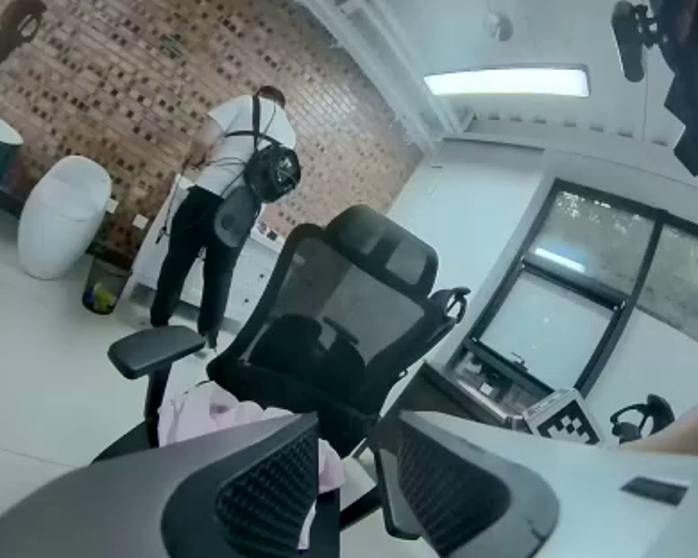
What is the distance between the camera and the person @ x=226, y=204?
Options: 1.12 meters | 0.72 meters | 0.46 meters | 1.76 meters
1.12 meters
Tell me the distance from the camera to the surface at x=303, y=142.
Options: 20.47 meters | 9.48 meters | 4.39 meters | 2.03 meters
2.03 meters
Are the camera and the surface at x=518, y=249 separated by more than 4 meters?
Options: Yes | No
No
How far from the person @ x=226, y=204 is the surface at x=353, y=247?
Options: 0.40 meters | 0.70 meters | 0.23 meters | 1.21 meters
0.70 meters
What is the Euclidean distance between the surface at x=314, y=256 and the surface at x=607, y=346?
Options: 2.04 meters | 5.96 meters | 10.19 meters | 3.49 meters
2.04 meters
Please tell me the depth of the surface at x=314, y=256 as seen from the camera.
Options: 0.08 meters | 0.37 meters | 0.17 meters | 0.78 meters
0.78 meters
How far from the camera would you say the surface at x=353, y=247 is?
Options: 1.64 meters | 0.79 meters | 3.44 meters | 0.38 meters
0.79 meters
